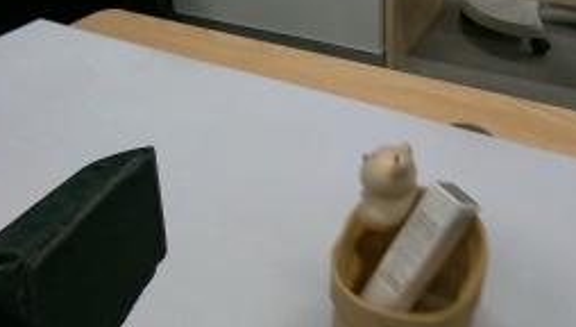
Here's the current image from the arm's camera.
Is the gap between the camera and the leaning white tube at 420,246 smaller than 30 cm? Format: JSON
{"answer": true}
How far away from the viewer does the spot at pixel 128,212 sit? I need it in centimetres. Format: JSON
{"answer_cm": 8.4}
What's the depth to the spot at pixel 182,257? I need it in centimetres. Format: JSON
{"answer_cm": 32.5}
